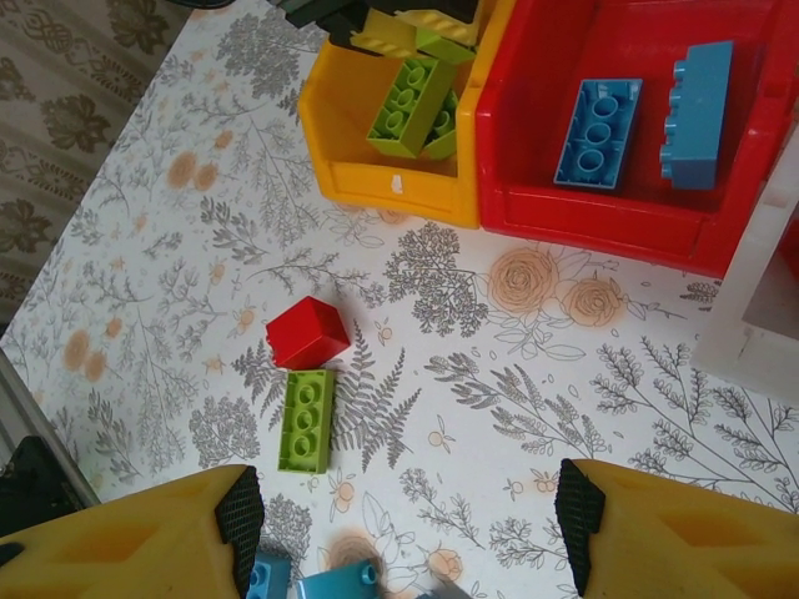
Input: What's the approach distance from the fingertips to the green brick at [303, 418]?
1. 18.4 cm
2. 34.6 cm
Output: 1
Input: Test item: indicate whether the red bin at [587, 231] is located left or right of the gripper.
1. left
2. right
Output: 2
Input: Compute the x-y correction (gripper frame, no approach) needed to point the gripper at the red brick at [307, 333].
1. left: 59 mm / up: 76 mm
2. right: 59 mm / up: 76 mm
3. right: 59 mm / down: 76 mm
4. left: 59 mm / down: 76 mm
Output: 4
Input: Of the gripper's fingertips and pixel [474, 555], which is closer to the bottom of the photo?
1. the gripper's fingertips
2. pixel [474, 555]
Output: 2
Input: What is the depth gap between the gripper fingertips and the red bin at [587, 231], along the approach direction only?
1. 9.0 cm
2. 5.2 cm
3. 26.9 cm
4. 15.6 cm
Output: 4
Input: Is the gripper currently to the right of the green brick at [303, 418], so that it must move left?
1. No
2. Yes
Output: 2
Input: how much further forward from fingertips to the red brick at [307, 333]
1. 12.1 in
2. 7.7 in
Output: 2
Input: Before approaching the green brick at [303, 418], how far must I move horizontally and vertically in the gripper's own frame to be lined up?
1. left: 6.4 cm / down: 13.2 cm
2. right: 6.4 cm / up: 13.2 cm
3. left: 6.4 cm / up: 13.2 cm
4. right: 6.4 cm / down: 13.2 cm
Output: 1
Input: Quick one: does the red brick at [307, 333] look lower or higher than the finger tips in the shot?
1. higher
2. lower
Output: 1
